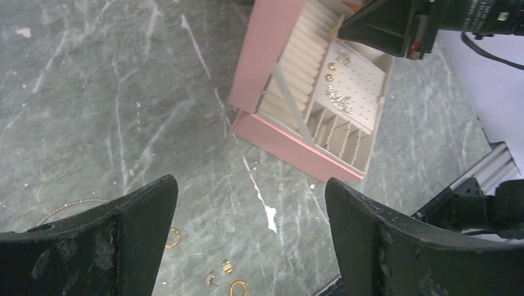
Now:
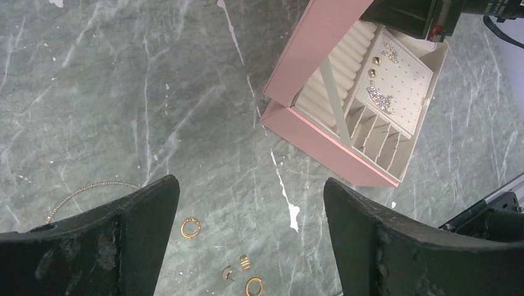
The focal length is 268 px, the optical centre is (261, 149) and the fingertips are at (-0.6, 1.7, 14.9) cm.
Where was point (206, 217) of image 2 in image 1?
[185, 226]
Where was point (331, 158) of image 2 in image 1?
[300, 158]
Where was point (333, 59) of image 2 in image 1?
[293, 67]
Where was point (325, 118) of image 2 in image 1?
[288, 121]
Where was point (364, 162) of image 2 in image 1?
[330, 159]
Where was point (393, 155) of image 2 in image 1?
[356, 150]
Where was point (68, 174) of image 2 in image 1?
[44, 195]
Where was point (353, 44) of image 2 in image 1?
[309, 53]
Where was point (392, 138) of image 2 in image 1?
[354, 135]
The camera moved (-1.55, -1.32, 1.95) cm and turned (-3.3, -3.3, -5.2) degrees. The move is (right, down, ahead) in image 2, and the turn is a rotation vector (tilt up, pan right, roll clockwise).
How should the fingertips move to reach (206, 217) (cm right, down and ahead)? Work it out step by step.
Match in image 1: (185, 226)
Lens distortion: small
Corrected for the turn = (185, 226) rotated by (3.3, 3.3, 5.2) degrees = (197, 202)
Parallax in y = 202 - 217 = -15 px
Pixels from centre = 202 - 149 = 53 px
Depth = (focal length × move down - pixels from centre × move ahead) / parallax = (268 × (-1.32) - 53 × 1.95) / (-15) = (-353.76 - 103.35) / (-15) = -457.11 / (-15) = 30.5 cm
Right of the camera = (x - centre x) × depth / focal length = (206 - 261) × 30.5 / 268 = -6.3 cm
Down from the camera = (y - centre y) × depth / focal length = (217 - 149) × 30.5 / 268 = 7.7 cm
Offset = (right, down, depth) - fingertips = (-6.3, 7.7, 30.5) - (-0.6, 1.7, 14.9) = (-5.7, 6.0, 15.6) cm
Between the fingers? no
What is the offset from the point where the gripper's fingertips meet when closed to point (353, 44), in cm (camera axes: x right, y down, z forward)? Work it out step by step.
Match in image 1: (309, 53)
Lens distortion: small
Corrected for the turn = (309, 53) rotated by (3.3, 3.3, 5.2) degrees = (336, 39)
Parallax in x = 336 - 353 = -17 px
Pixels from centre = 336 - 261 = 75 px
Depth = (focal length × move right - pixels from centre × move ahead) / parallax = (268 × (-1.55) - 75 × 1.95) / (-17) = (-415.4 - 146.25) / (-17) = -561.65 / (-17) = 33.0 cm
Right of the camera ≈ 11.5 cm
Down from the camera ≈ -13.1 cm
Offset = (right, down, depth) - fingertips = (11.5, -13.1, 33.0) - (-0.6, 1.7, 14.9) = (12.1, -14.8, 18.1) cm
Between the fingers? no
